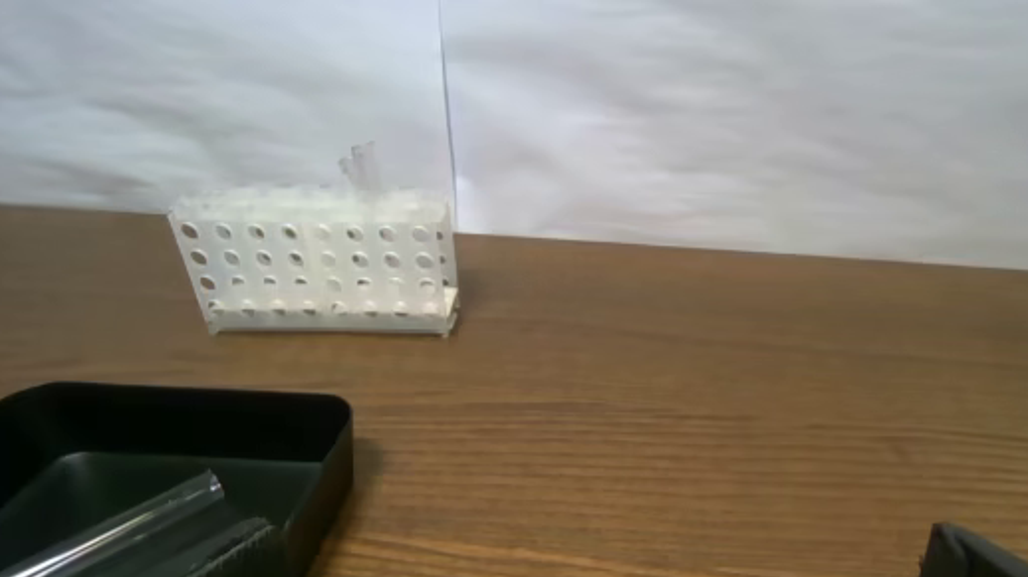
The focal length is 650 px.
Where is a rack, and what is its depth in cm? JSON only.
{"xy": [320, 266], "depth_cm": 45.7}
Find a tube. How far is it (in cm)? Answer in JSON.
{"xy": [100, 536], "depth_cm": 30.6}
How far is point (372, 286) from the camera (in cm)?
46.4
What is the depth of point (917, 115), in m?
0.541
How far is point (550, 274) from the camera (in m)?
0.571
